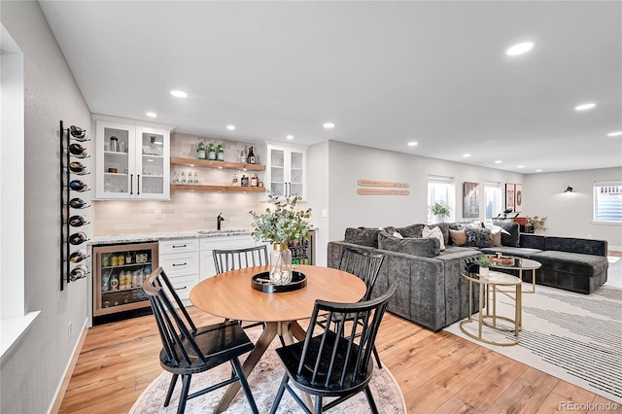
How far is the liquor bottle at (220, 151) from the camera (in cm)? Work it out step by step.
Edge pixels: (219, 142), (220, 161)
Physical size ~ 28.7 cm
Apparent size = sqrt((220 - 219)**2 + (161 - 142)**2) = 19 px
Focal length ~ 280 px
Depth = focal length * physical size / apparent size = 280 * 28.7 / 19 = 422.9 cm
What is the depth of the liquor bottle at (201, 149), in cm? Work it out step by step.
Edge pixels: (201, 140), (201, 159)
Physical size ~ 28.4 cm
Apparent size = 159 - 140 = 19 px
Depth = focal length * physical size / apparent size = 280 * 28.4 / 19 = 418.5 cm
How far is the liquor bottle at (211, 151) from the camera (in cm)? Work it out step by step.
Edge pixels: (211, 141), (211, 160)
Physical size ~ 27.9 cm
Apparent size = 160 - 141 = 19 px
Depth = focal length * physical size / apparent size = 280 * 27.9 / 19 = 411.2 cm
